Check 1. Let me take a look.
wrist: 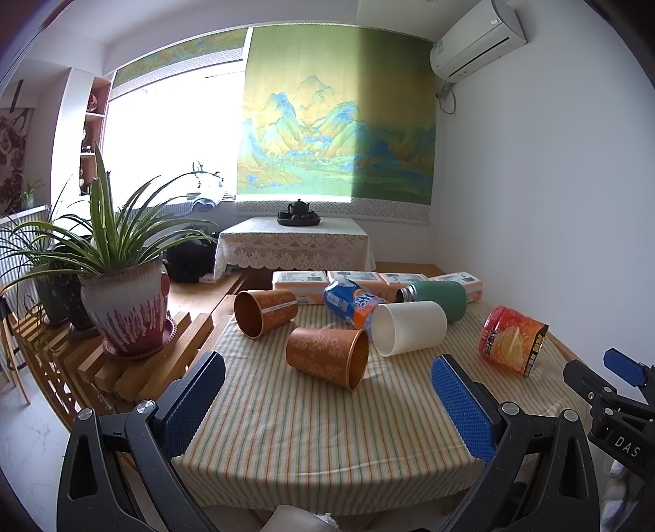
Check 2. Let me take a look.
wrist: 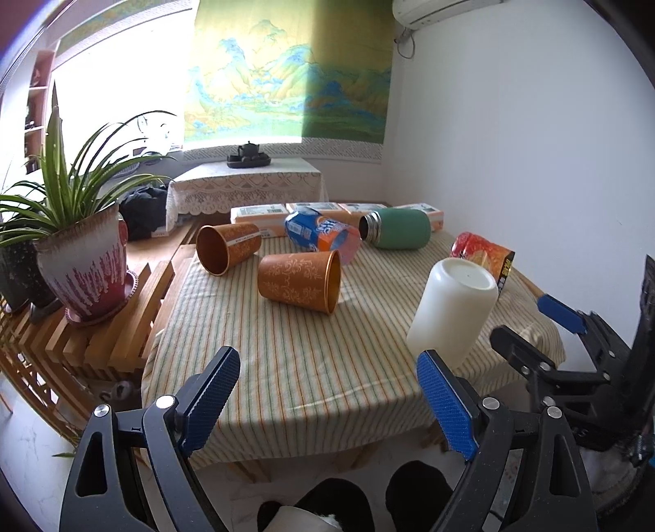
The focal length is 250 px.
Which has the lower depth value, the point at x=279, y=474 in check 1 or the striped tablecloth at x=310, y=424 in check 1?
the point at x=279, y=474 in check 1
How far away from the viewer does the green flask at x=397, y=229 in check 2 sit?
0.42 m
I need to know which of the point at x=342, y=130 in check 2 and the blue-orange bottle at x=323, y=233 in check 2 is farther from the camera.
the point at x=342, y=130 in check 2
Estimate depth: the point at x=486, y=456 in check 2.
0.04 m
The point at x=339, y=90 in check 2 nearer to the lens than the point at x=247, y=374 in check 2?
no
